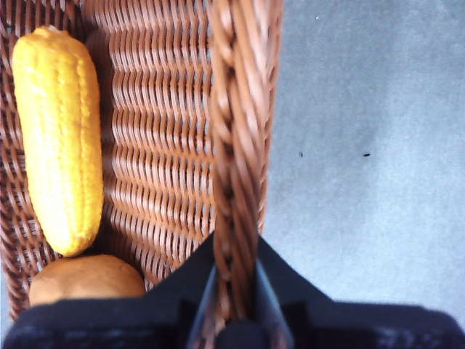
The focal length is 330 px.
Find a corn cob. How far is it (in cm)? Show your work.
Location: (59, 139)
Endpoints: (47, 27), (79, 253)
Size in pixels = √((79 - 47)² + (253 - 27)²) = 228 px
True size ≈ 13.5 cm
Distance from the camera = focal length × true size / size in pixels = 330 × 13.5 / 228 = 19.5 cm
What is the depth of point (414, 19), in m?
0.26
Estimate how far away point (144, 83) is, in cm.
18.7
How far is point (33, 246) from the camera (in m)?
0.22
